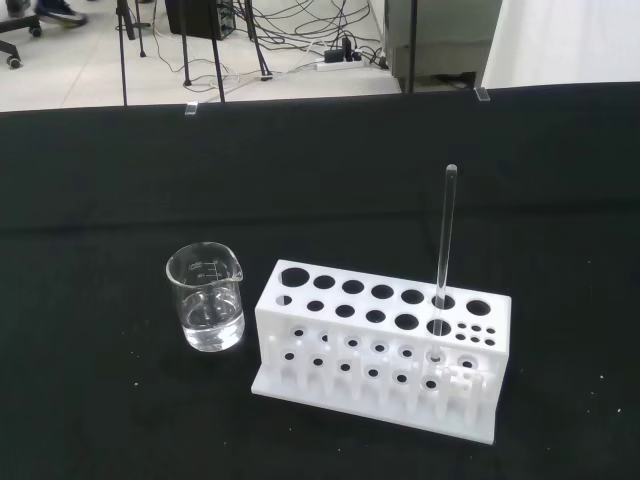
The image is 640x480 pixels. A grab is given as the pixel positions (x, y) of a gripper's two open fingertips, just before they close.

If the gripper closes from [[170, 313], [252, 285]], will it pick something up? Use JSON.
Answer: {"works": true}

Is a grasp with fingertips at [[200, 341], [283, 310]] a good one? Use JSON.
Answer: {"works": false, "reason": "misses"}

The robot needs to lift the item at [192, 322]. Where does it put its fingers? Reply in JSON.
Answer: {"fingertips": [[161, 294], [250, 274]]}

